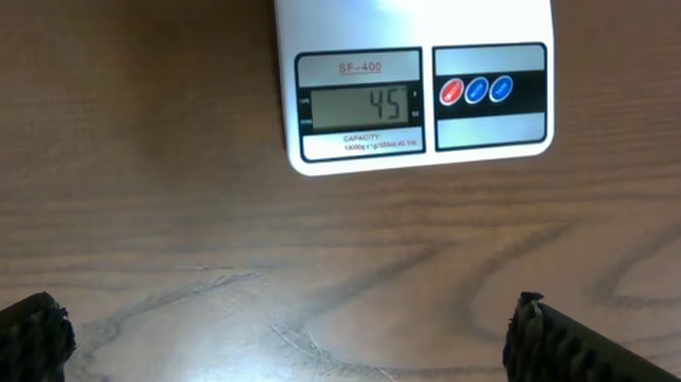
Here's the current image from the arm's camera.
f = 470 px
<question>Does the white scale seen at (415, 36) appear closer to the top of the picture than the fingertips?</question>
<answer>yes</answer>
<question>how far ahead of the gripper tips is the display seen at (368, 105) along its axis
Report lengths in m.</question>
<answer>0.159 m</answer>
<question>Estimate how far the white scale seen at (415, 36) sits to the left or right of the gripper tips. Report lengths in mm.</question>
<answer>right 64 mm</answer>
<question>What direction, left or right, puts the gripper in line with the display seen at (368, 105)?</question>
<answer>right</answer>
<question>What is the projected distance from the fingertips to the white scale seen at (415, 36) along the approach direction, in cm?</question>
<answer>17.5 cm</answer>
